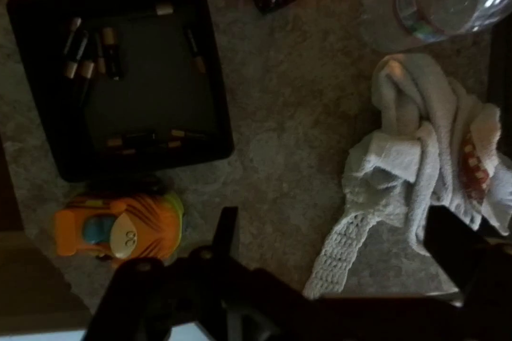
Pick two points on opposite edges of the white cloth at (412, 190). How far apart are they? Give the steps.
Real span ≈ 18.8 cm
Endpoints: (345, 169), (508, 221)
Span in the image = sqrt((508 - 345)^2 + (221 - 169)^2) = 171 px
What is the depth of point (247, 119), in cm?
38.4
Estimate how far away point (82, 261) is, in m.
0.417
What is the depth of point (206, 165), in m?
0.394
